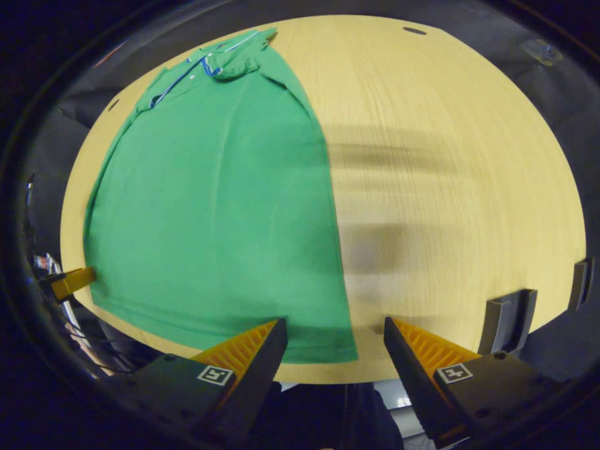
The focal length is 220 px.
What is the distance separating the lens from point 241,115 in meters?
0.175

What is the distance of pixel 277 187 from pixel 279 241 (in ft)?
0.148

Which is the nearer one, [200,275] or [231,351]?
[231,351]

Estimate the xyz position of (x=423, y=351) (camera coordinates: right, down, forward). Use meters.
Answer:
(0.063, 0.078, 0.079)

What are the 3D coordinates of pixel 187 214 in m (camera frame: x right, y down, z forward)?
(-0.099, -0.011, 0.167)

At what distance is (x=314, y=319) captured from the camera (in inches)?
5.50

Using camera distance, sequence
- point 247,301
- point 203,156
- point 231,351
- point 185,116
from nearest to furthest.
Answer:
point 231,351
point 247,301
point 203,156
point 185,116

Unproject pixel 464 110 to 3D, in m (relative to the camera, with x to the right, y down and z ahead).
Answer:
(0.161, -0.141, 0.137)

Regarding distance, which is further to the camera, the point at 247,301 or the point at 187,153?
the point at 187,153

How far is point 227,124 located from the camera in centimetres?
17.6

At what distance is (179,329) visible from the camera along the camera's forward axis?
15.9 cm

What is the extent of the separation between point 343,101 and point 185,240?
0.198 metres

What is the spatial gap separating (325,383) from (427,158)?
234mm

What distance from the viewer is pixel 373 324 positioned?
0.433 feet

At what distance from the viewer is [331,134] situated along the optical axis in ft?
0.514

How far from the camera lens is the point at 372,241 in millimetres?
140

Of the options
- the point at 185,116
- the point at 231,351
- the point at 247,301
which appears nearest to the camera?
the point at 231,351

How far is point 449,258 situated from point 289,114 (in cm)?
18.9

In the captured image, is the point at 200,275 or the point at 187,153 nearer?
the point at 200,275

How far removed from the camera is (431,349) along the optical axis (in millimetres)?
79

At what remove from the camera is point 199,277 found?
0.519 ft

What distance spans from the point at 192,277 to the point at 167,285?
3.7 cm

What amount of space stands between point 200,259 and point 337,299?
11.5cm
